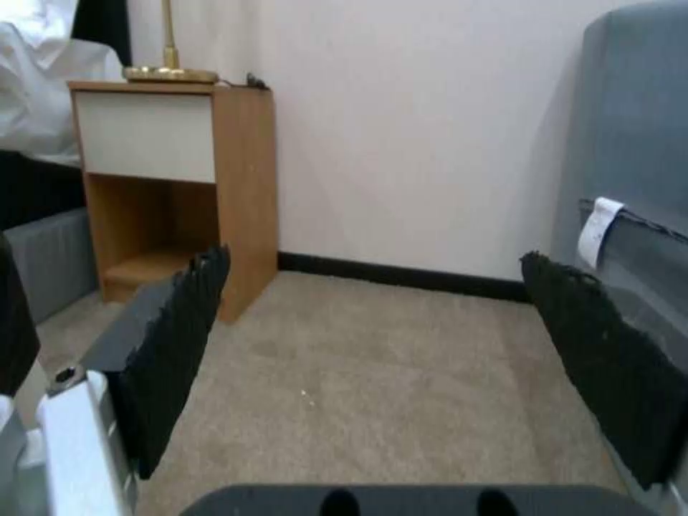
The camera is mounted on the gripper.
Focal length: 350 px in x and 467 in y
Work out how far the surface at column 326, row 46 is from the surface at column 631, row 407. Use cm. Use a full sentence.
The distance from the surface at column 326, row 46 to the surface at column 631, row 407 is 105.0 cm.
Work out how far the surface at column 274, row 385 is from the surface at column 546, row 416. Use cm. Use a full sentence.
The distance from the surface at column 274, row 385 to the surface at column 546, row 416 is 53.0 cm.
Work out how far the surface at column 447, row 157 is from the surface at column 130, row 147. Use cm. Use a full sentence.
The distance from the surface at column 447, row 157 to the surface at column 130, row 147 is 81.7 cm.
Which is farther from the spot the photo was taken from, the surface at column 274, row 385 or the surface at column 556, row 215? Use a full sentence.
Between the surface at column 556, row 215 and the surface at column 274, row 385, the one that lies farther from the camera is the surface at column 556, row 215.
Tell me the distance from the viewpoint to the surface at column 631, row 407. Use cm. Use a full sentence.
Looking through the camera, the surface at column 631, row 407 is about 7.5 cm away.
